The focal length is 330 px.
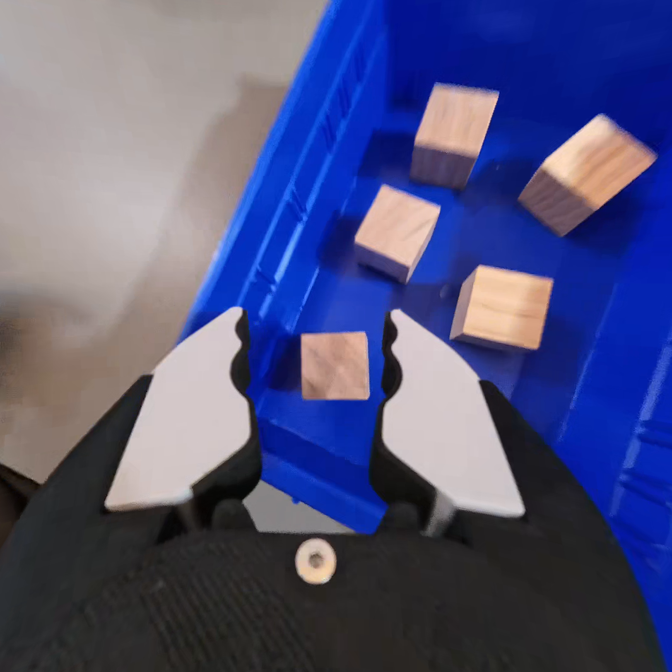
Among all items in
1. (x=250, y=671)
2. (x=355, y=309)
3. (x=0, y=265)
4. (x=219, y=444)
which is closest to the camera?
(x=250, y=671)

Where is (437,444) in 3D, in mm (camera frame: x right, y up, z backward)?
(22, -24, -76)

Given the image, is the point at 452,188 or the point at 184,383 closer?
the point at 184,383

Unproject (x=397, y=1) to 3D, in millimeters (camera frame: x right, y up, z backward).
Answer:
(35, 196, -195)

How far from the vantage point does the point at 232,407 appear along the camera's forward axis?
0.266ft

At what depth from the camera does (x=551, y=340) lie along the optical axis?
0.220 meters

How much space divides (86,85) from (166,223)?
0.578 ft

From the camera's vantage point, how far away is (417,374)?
96mm

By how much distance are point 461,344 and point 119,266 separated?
0.279 meters

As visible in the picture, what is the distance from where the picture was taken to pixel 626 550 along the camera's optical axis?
5.81 inches

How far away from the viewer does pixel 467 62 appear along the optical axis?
8.43 inches

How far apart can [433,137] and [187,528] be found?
0.230 metres

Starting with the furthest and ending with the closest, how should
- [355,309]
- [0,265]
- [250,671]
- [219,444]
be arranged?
[0,265]
[355,309]
[219,444]
[250,671]

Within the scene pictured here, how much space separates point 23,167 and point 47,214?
0.205 ft

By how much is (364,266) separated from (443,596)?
8.35 inches

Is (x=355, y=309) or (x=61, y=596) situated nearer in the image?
(x=61, y=596)

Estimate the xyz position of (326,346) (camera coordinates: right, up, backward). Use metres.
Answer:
(-0.007, -0.006, -0.199)

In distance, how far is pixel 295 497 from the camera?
18.1 cm

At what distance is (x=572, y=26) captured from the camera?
0.590 ft

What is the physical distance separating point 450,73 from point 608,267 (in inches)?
6.40

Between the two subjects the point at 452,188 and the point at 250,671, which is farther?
the point at 452,188

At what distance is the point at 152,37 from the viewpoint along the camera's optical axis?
0.297 m

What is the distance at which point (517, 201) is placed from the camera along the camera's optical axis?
23.3 cm
